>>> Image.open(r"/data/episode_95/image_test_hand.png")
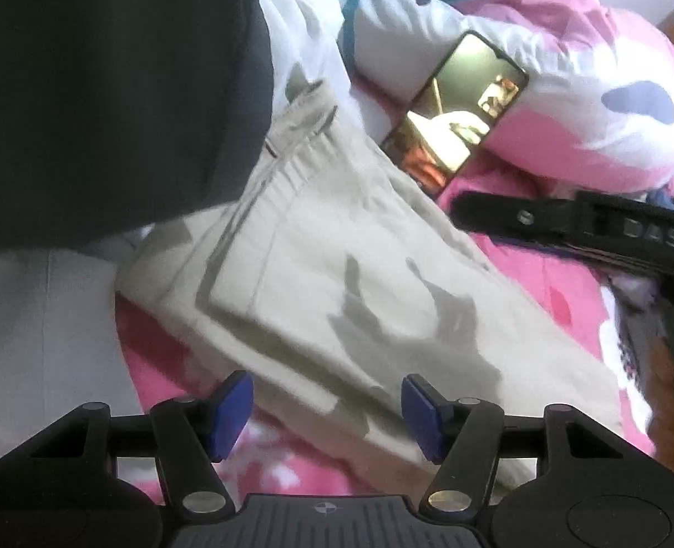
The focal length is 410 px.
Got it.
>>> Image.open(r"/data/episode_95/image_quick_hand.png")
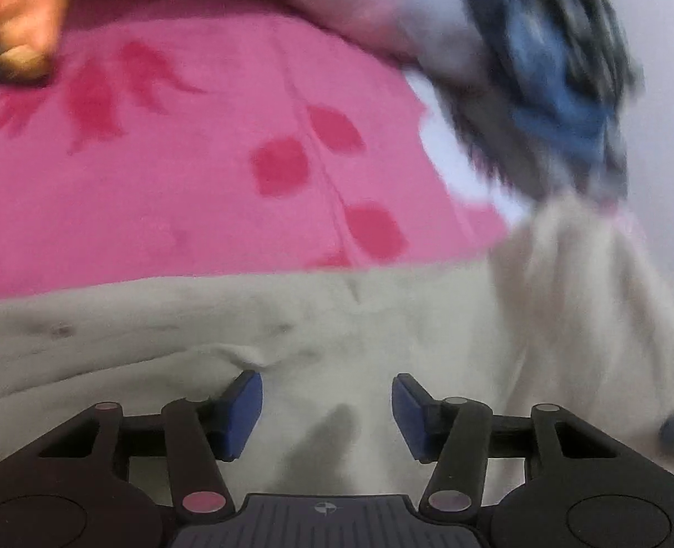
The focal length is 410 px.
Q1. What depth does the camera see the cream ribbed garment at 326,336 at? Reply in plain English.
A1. Looks like 0.173 meters.

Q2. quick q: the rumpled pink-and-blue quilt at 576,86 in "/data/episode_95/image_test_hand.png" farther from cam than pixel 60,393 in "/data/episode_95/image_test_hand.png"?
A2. Yes

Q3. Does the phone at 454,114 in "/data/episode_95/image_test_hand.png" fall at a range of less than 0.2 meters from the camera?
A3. No

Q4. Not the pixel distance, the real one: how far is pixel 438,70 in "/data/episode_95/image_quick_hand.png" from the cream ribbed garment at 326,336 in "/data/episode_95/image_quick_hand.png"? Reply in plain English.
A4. roughly 0.347 meters

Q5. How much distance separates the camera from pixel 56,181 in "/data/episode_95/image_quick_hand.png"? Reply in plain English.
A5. Estimated at 0.164 meters.

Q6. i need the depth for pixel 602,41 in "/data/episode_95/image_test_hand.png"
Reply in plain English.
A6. 0.317 meters from the camera.

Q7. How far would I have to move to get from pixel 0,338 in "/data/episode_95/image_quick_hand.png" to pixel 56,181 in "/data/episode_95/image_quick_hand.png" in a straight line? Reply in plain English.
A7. About 0.091 meters, straight-line.

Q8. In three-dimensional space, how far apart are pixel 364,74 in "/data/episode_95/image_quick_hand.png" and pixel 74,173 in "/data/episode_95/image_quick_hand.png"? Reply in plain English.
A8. About 0.275 meters apart.

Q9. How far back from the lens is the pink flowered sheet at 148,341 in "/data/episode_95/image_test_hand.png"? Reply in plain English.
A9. 0.176 meters or so.

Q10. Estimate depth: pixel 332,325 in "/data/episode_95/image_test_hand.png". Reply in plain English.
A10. Depth: 0.202 meters.

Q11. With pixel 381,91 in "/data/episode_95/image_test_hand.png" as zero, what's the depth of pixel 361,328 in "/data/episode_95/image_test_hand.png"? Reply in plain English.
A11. Roughly -0.209 meters.

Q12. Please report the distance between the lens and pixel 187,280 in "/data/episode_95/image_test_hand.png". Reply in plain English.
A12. It's 0.175 meters away.

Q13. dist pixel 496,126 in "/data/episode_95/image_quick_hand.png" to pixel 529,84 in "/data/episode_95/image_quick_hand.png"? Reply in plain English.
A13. roughly 0.071 meters

